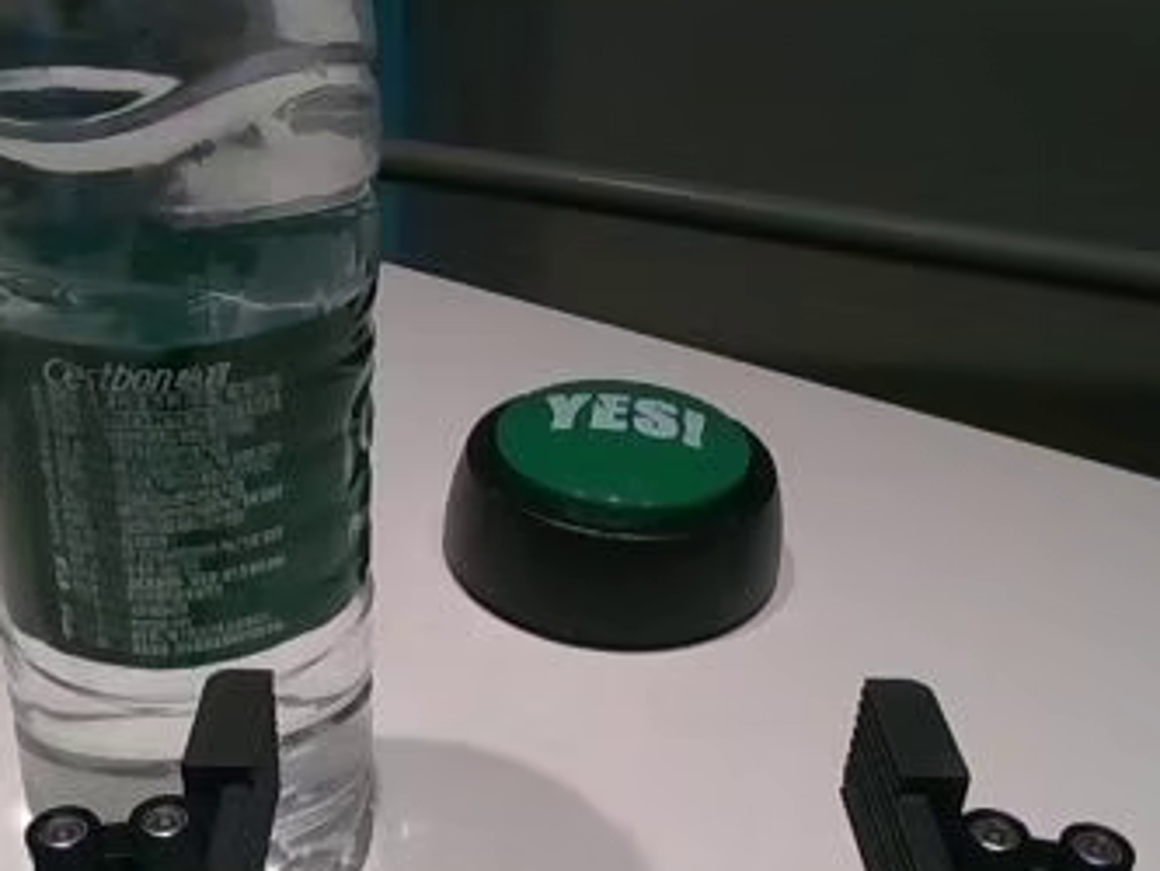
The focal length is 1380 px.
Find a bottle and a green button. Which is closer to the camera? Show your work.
Bottle: pixel (144, 109), depth ≈ 17.3 cm
Green button: pixel (625, 451), depth ≈ 34.2 cm
Comparison: 17.3 < 34.2
Answer: bottle
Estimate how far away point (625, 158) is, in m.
0.899
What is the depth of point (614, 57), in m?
0.868
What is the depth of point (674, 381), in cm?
45.8
